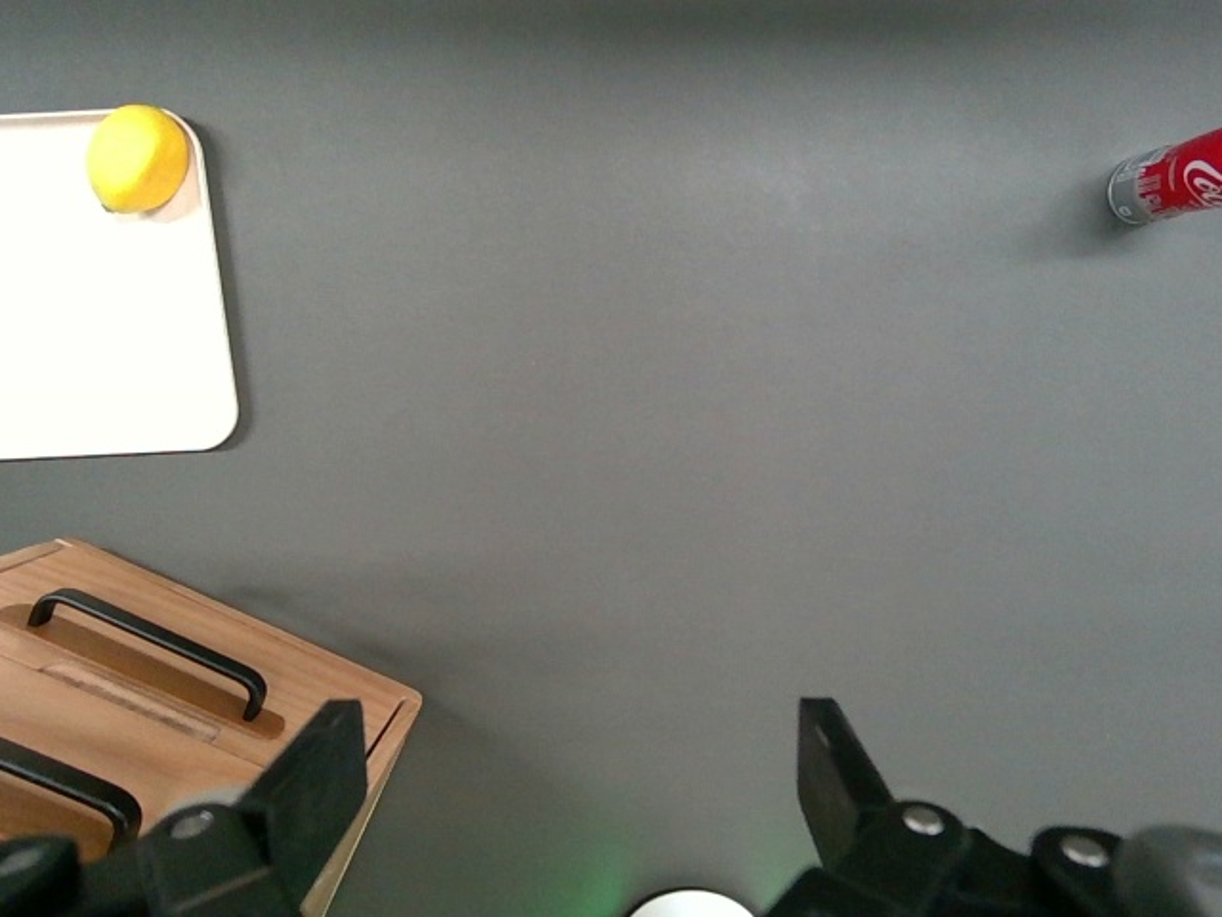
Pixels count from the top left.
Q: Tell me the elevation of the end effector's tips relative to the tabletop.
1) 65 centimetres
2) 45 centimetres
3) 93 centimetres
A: 2
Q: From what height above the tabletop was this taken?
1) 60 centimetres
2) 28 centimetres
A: 1
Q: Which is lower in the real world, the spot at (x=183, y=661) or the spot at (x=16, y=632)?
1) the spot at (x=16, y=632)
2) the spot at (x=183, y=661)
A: 2
